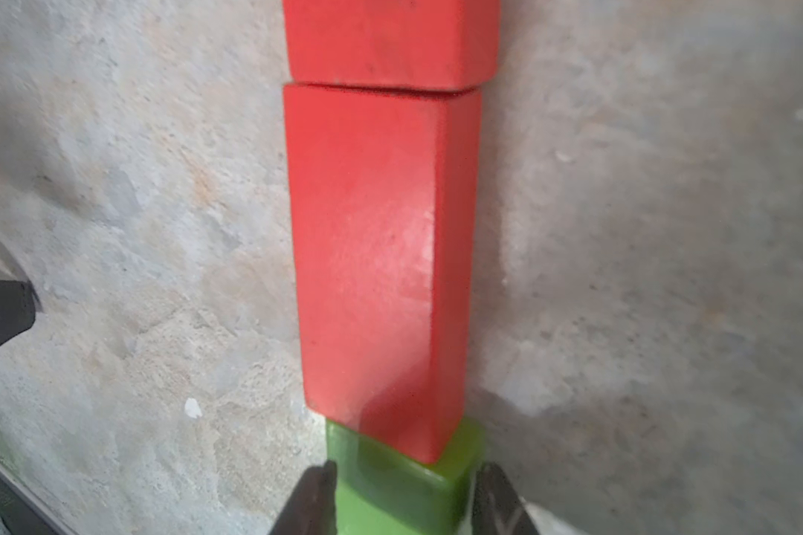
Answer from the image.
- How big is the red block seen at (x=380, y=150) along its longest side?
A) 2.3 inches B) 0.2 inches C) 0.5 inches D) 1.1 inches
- A
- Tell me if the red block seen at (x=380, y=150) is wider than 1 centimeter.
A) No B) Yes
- B
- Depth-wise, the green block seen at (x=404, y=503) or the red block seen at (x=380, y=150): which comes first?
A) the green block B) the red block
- B
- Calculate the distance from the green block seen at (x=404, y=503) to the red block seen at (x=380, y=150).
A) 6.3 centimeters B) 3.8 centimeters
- A
